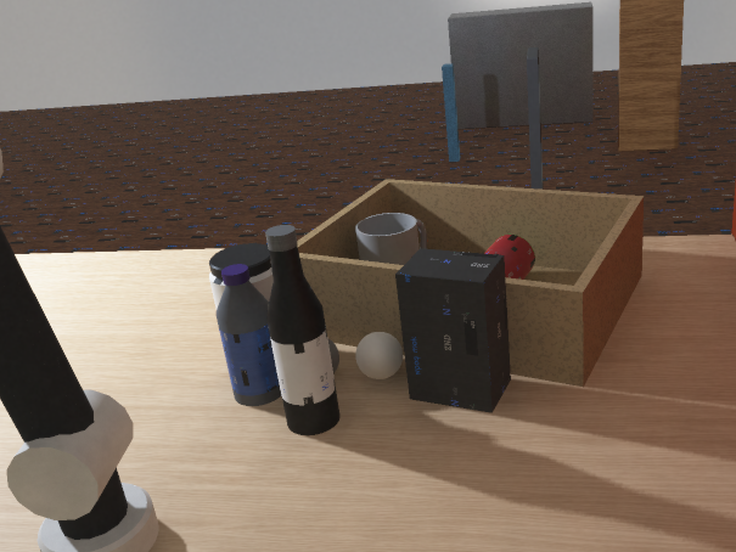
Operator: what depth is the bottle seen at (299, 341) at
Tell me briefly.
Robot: Approximately 842 millimeters.
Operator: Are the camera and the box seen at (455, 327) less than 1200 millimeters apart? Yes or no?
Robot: Yes.
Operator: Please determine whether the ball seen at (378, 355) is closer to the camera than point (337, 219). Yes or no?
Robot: Yes.
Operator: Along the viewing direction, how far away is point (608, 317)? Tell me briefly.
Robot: About 984 millimeters from the camera.
